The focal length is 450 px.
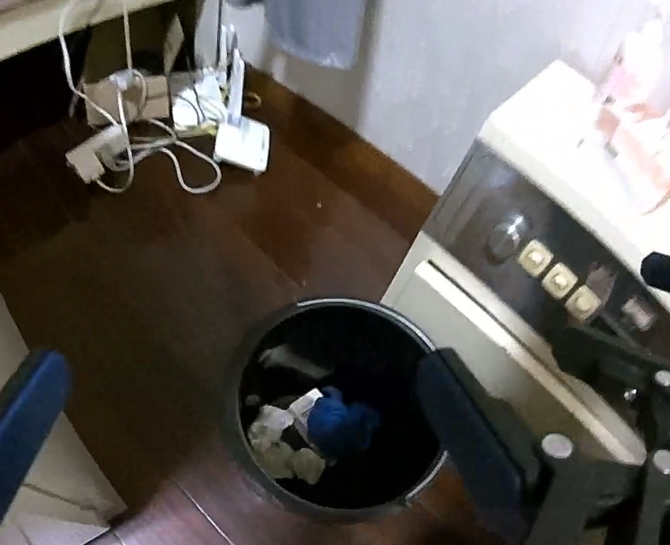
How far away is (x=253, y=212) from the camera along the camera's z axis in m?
0.865

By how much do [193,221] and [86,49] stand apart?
525 mm

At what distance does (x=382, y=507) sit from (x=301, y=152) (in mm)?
797

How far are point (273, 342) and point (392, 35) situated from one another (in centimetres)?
59.0

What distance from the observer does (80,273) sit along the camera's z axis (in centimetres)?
69.7

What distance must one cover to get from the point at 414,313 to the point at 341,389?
19.5 cm

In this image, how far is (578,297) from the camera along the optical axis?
1.293 feet

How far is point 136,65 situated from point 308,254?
0.634 meters

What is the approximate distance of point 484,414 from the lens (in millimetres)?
89

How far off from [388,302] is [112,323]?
44.2 cm

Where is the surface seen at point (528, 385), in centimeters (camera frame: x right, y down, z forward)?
(21.7, 12.6, 45.3)

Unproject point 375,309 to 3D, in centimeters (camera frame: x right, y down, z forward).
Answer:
(4.6, 4.1, 50.5)

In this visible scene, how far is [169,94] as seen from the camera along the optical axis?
0.951 meters

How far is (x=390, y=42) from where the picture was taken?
29.64 inches

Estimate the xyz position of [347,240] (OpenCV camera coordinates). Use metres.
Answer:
(0.025, -0.062, 0.882)

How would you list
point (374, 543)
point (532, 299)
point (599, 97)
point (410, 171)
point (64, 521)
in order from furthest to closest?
point (410, 171) > point (374, 543) > point (599, 97) > point (532, 299) > point (64, 521)

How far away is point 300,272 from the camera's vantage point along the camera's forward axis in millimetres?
813

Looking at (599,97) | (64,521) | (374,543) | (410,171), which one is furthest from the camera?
(410,171)

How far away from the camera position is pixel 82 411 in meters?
0.573

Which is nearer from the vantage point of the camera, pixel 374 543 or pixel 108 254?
pixel 374 543

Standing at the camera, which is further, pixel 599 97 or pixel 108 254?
pixel 108 254

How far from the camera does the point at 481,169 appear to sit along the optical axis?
41.1 centimetres

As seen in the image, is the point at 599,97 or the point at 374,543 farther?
the point at 374,543
